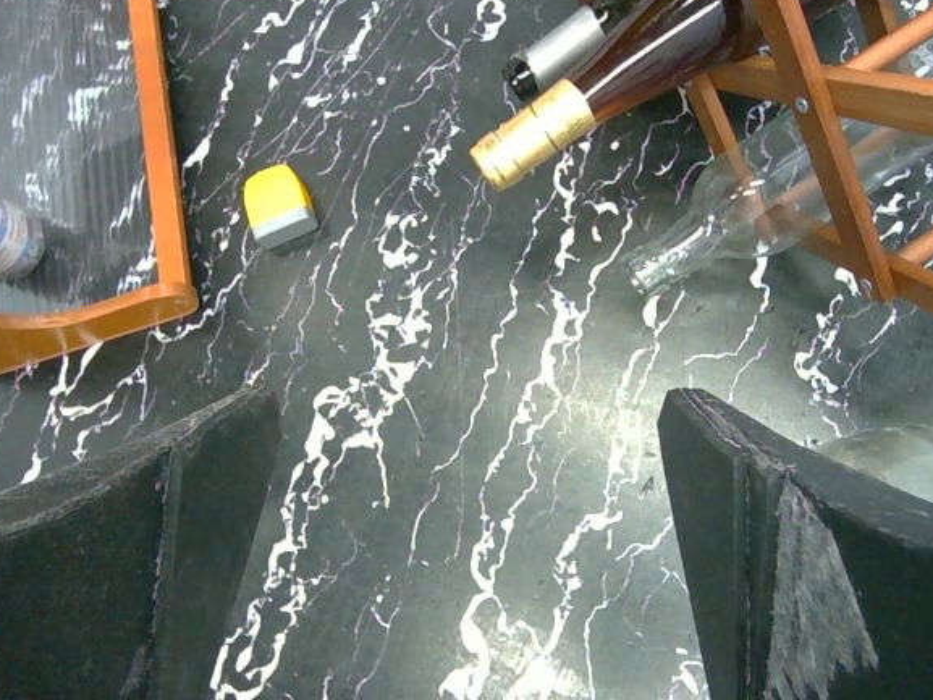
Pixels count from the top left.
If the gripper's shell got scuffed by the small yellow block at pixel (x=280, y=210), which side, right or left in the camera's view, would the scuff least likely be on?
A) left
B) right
B
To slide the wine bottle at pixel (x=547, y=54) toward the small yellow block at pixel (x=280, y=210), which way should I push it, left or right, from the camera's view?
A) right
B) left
B
